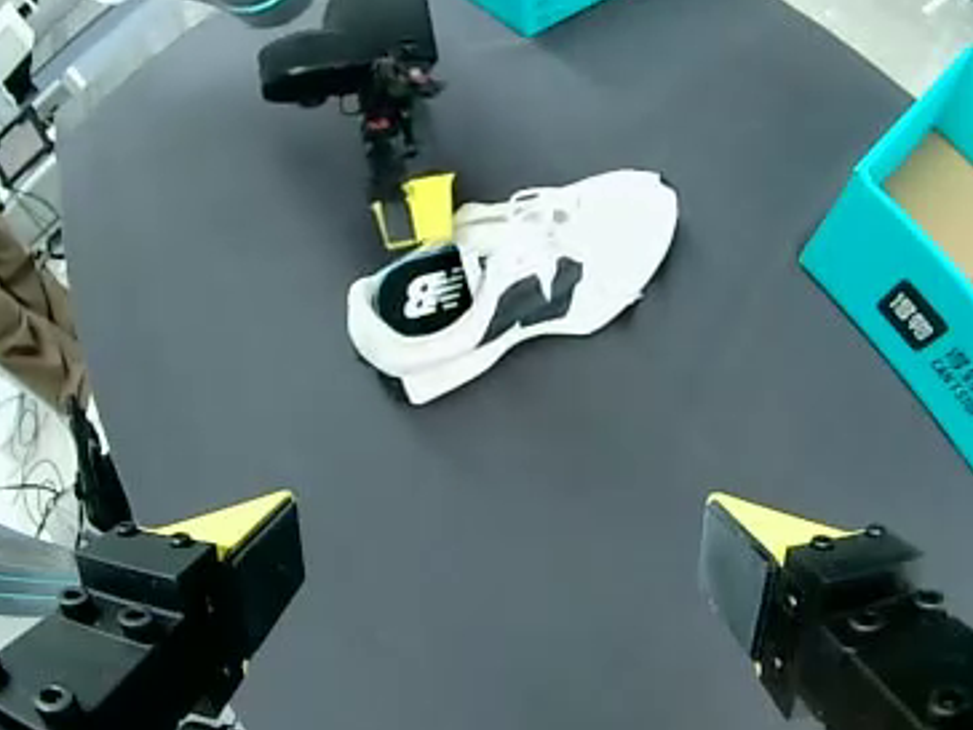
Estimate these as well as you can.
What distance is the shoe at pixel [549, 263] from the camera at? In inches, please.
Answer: It's about 16.3 in away.
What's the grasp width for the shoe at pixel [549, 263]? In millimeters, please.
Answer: 109 mm wide.
